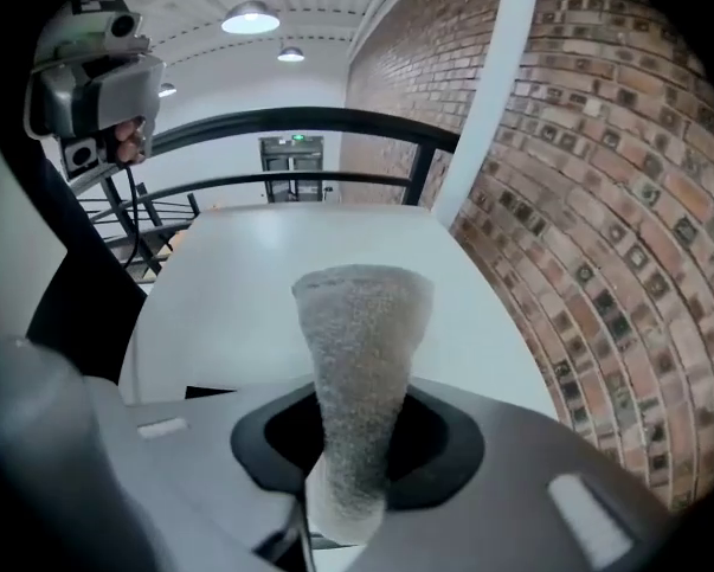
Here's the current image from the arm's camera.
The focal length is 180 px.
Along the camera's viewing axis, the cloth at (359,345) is 7.4 centimetres out.
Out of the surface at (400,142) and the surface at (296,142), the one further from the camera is the surface at (296,142).
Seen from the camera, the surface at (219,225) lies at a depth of 30.2 centimetres.
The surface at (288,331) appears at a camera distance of 19.4 centimetres.
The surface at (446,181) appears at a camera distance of 48.0 centimetres.
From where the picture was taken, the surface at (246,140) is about 283.7 centimetres away.
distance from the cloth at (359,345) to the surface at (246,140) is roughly 476.2 centimetres
